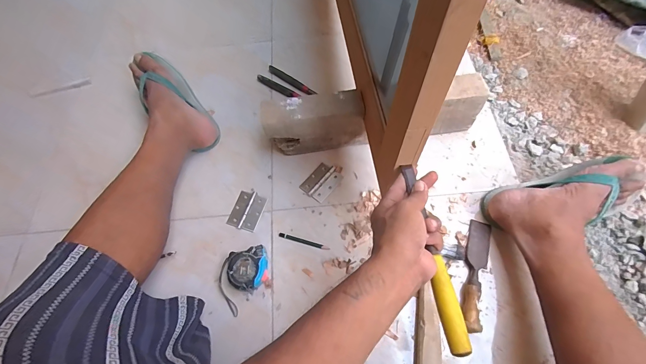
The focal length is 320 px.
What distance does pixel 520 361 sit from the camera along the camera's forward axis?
505mm

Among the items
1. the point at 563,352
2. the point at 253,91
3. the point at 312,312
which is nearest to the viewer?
the point at 312,312

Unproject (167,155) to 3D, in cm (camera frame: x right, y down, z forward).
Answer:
(-29.4, -5.0, 60.6)

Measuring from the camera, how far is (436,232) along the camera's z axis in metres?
0.389

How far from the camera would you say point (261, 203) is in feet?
2.114

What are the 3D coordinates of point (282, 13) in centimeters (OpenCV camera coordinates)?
(-11.5, -47.4, 90.3)

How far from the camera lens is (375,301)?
12.79 inches

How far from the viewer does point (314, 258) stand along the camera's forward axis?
23.32 inches

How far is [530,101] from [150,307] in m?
0.891

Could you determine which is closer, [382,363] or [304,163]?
[382,363]

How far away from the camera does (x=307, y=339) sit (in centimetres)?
30.5

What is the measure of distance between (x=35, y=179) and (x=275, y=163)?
1093 mm

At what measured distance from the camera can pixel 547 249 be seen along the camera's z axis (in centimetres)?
49.1

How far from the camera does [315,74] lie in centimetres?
79.9

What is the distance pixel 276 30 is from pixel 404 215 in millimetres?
716

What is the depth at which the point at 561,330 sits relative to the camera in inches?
16.93

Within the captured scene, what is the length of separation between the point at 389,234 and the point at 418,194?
0.081 m

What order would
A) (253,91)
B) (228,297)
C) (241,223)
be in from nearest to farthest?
(228,297), (241,223), (253,91)

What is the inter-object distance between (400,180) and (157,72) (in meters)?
0.574

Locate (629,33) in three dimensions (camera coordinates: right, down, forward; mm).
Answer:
(776, -376, 813)

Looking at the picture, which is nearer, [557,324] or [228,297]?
[557,324]

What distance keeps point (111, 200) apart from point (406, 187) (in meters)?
0.460

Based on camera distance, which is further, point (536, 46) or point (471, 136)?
point (536, 46)
